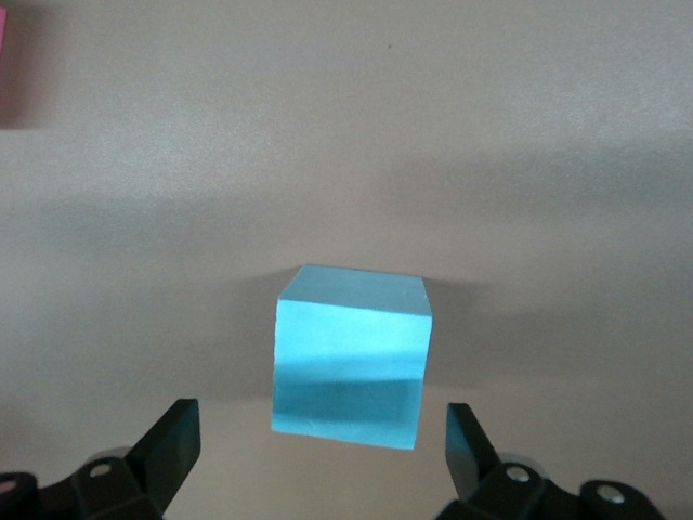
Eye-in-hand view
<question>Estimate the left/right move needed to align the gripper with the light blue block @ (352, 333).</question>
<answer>right: 1.1 centimeters</answer>
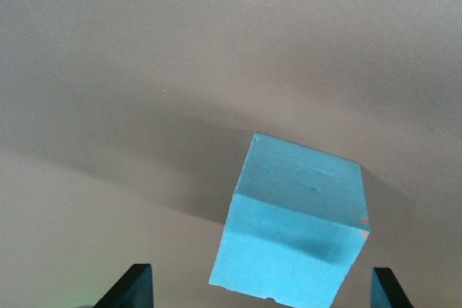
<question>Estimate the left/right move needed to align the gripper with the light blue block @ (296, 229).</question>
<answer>right: 1.5 centimeters</answer>
